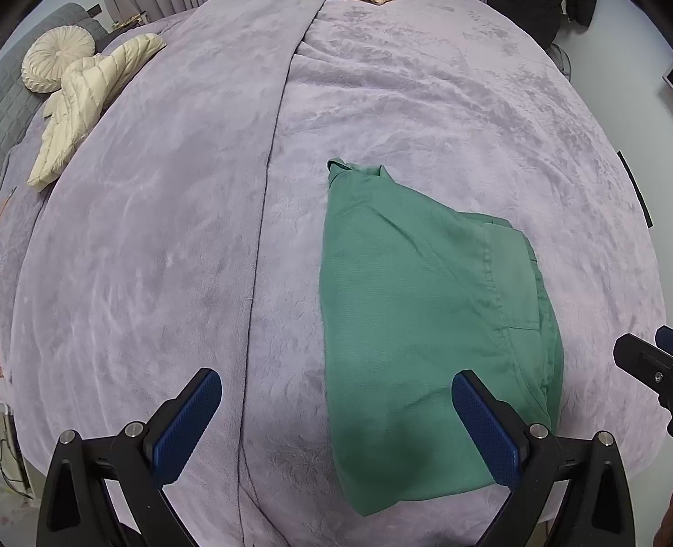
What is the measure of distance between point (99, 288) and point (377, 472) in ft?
1.302

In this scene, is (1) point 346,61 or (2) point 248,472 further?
(1) point 346,61

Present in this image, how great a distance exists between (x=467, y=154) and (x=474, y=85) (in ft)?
0.613

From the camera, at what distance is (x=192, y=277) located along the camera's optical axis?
0.911 ft

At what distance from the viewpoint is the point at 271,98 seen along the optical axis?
1.209 feet

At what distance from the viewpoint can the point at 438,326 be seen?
9.17 inches

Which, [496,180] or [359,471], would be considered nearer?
[359,471]

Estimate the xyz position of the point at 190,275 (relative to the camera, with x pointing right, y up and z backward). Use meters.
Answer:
(-0.162, 0.000, -0.278)

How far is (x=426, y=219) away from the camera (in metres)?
0.263

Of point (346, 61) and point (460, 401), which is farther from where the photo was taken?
point (346, 61)

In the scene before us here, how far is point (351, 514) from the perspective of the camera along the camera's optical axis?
211 millimetres

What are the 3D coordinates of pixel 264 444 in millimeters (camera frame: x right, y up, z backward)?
(-75, -175, -239)

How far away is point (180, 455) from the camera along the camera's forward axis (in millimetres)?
63

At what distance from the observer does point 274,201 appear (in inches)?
13.05

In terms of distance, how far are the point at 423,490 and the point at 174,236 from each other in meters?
0.374

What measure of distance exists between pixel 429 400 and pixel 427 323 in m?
0.068

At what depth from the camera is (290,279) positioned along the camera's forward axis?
11.84 inches
